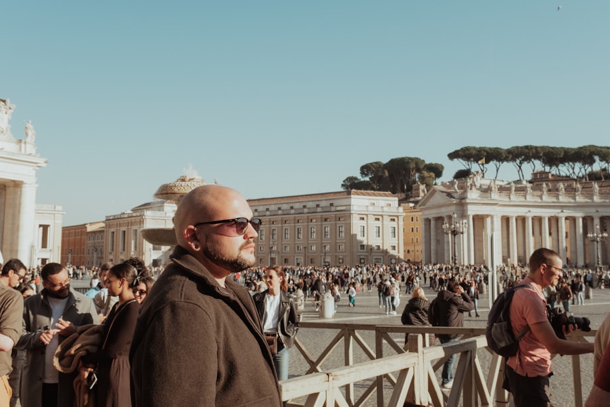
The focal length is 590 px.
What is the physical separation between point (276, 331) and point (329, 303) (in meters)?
12.0

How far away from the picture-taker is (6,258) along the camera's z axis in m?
34.7

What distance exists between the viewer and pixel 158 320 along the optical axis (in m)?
1.66

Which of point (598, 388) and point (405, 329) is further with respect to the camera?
point (405, 329)

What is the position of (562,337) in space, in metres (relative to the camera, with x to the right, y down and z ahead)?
(1.71, 0.89, 3.90)

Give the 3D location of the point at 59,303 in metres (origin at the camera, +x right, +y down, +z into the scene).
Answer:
(-1.82, 0.74, 4.43)

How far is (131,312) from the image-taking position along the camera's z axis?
353 cm

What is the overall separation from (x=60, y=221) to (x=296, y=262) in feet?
97.2

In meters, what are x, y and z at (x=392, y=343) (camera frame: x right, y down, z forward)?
(0.82, 1.32, 5.57)

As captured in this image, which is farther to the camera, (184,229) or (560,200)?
(560,200)

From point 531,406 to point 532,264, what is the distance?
0.88m

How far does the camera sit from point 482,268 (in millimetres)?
44706

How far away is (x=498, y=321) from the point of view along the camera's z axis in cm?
375

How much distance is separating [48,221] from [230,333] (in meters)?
64.9

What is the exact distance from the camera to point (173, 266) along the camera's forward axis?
1930 millimetres

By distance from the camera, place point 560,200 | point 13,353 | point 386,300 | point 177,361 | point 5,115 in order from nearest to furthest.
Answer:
point 177,361
point 13,353
point 386,300
point 5,115
point 560,200

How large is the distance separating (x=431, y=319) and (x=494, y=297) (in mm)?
10277

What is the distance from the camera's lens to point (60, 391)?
12.4ft

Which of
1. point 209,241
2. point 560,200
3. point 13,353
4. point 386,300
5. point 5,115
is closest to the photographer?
point 209,241

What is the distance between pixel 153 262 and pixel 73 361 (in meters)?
70.9

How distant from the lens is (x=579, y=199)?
64883 mm

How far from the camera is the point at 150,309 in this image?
5.61ft

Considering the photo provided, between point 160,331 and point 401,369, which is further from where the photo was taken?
point 401,369
